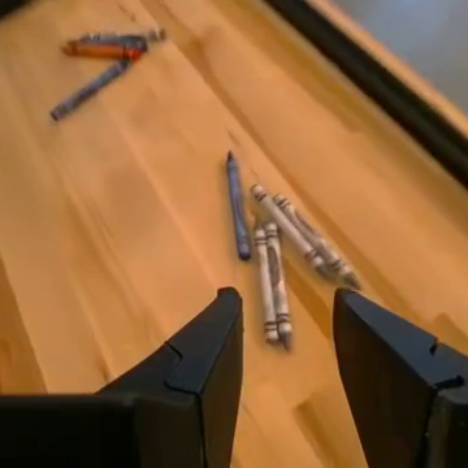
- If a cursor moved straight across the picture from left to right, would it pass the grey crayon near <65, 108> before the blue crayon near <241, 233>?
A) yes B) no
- A
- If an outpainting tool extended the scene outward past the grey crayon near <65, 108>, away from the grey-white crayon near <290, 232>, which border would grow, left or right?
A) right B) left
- B
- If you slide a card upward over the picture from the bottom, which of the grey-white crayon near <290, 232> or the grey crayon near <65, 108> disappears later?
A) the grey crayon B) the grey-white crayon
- A
